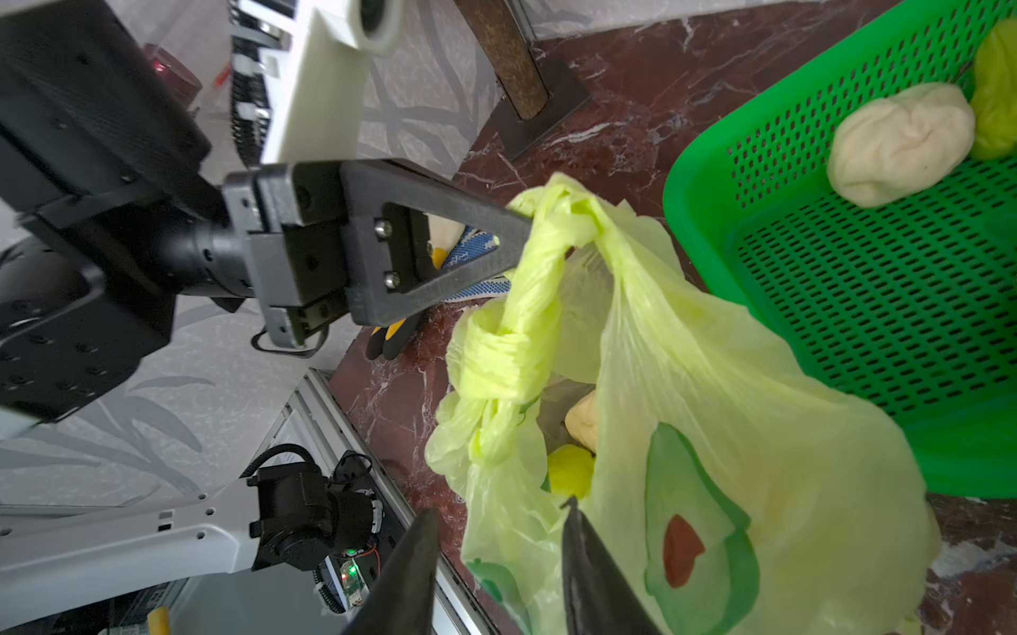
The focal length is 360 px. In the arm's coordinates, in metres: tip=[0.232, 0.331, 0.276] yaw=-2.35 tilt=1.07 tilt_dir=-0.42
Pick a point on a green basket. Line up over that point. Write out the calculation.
Green basket: at (884, 287)
Spot straight below the gripper: (673, 528)
Gap right in the picture ≈ 0.181 m
Gap up in the picture ≈ 0.151 m
Picture right, in the arm's axes = (cos(yaw), sin(yaw)) = (cos(-2.35), sin(-2.35)) = (-0.703, -0.711)
Picture up, in the arm's axes = (-sin(yaw), cos(yaw)) = (0.711, -0.703)
Move = gap right * picture right + gap up * picture up = 0.181 * (-0.703, -0.711) + 0.151 * (0.711, -0.703) = (-0.020, -0.235) m
Target = tip + move = (0.232, 0.331) + (-0.020, -0.235) = (0.212, 0.096) m
Distance to move = sqrt((-0.020)^2 + (-0.235)^2) = 0.236 m
Lined up before moving (within 0.02 m)? 0.236 >= 0.02, so no
